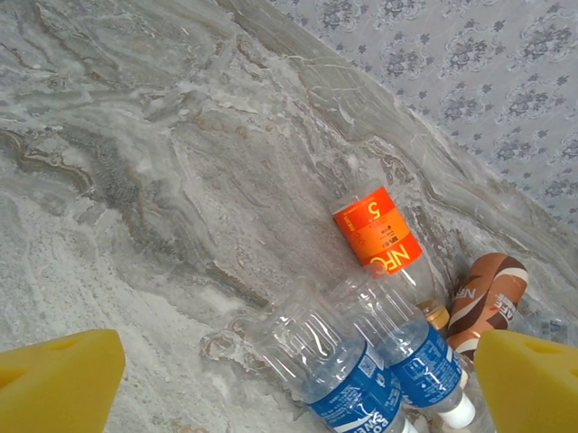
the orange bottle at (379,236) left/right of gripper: right
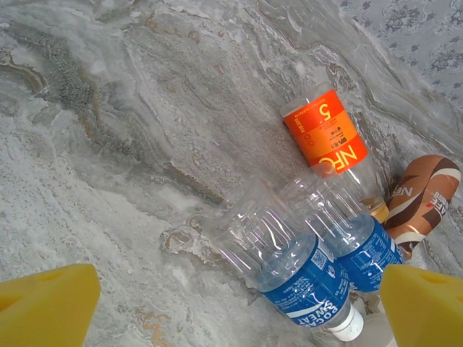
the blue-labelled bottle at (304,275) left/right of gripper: right
